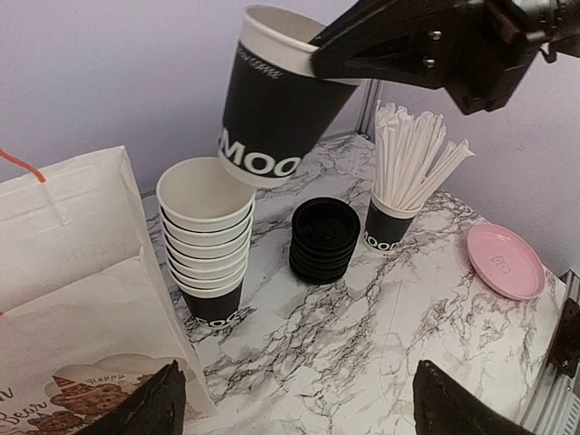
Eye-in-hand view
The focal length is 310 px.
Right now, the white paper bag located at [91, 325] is 101 millimeters from the gripper tips.
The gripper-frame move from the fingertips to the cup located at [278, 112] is 11 millimeters to the left, 75 millimeters up and 114 millimeters forward.
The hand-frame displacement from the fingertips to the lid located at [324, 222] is 38 millimeters to the right, 85 millimeters down and 318 millimeters forward.
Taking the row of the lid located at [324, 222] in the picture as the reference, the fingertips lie below it.
